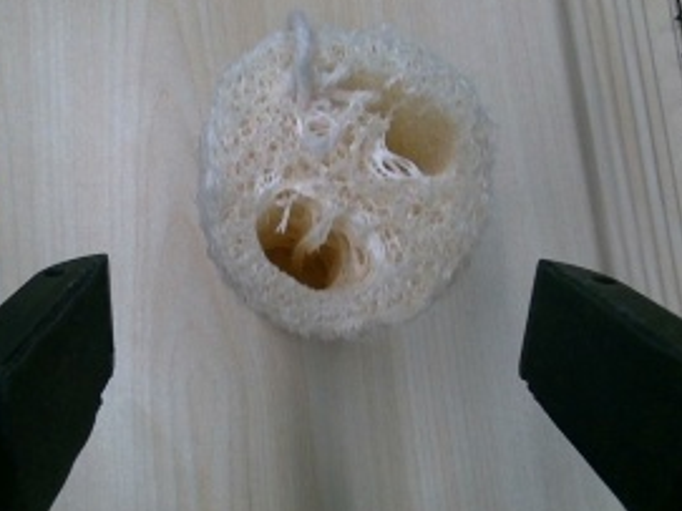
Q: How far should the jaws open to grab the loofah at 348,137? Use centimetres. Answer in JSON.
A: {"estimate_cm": 5.6}
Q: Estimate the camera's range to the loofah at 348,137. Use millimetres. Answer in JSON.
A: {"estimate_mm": 105}
